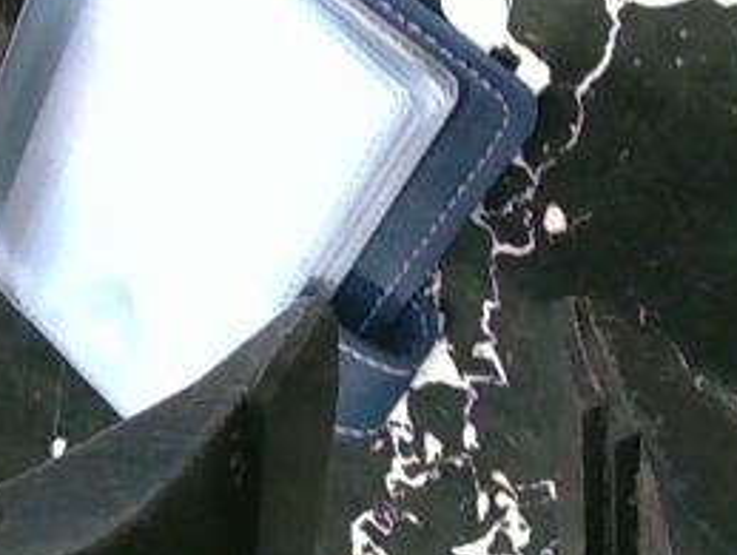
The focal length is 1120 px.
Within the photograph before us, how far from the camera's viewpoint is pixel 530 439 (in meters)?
0.195

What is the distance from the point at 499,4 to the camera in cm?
16.4

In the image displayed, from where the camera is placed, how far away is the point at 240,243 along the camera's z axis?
0.187 m

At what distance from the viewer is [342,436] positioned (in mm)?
216

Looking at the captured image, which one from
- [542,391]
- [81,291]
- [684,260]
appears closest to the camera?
[684,260]

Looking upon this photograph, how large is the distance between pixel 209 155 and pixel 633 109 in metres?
0.069

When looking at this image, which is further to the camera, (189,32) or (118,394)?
(118,394)

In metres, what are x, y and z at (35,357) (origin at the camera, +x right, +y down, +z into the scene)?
(-0.070, 0.016, 0.249)

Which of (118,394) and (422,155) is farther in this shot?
(118,394)

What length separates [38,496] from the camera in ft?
0.263

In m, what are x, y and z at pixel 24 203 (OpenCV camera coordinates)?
(-0.062, -0.014, 0.213)

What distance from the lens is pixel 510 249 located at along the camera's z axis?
0.594ft

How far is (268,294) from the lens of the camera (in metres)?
0.188

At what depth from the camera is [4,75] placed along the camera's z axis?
20.0cm

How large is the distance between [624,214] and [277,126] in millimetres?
55

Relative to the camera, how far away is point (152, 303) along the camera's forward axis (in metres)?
0.202

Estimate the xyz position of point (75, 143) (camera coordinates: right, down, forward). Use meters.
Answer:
(-0.050, -0.024, 0.200)

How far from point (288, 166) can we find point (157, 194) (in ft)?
0.092

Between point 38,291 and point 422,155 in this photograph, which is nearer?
point 422,155

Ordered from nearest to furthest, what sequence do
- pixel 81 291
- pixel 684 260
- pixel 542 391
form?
1. pixel 684 260
2. pixel 542 391
3. pixel 81 291

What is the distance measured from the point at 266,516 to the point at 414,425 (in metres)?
0.104

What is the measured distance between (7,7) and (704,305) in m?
0.125
